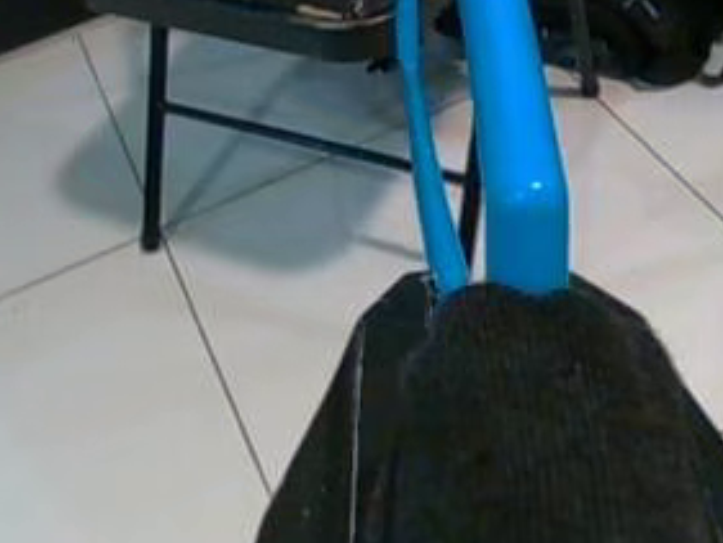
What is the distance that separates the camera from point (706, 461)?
3.21 inches

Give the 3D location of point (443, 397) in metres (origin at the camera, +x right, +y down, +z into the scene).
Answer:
(0.005, 0.008, 0.069)

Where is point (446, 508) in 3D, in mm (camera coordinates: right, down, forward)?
(5, 14, 65)

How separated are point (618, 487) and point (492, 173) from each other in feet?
0.08

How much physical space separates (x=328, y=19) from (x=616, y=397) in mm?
794

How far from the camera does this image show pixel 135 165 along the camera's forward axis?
1.33 meters

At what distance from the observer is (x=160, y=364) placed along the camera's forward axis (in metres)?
1.12

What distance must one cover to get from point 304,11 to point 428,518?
2.659 ft

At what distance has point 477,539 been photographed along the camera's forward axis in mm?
64

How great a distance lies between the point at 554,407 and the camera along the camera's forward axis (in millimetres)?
67

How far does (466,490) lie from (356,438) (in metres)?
0.02

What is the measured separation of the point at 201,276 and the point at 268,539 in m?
1.12

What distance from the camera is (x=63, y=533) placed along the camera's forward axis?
101.2 cm

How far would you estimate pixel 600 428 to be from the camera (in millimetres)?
66

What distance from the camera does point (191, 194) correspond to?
1280 mm

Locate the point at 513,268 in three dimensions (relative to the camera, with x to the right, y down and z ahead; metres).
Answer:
(0.011, 0.000, 0.075)

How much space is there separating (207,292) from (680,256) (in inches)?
20.33

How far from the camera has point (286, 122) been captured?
133.5cm

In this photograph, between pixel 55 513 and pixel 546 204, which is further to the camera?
pixel 55 513

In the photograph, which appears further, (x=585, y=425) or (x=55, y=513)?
(x=55, y=513)
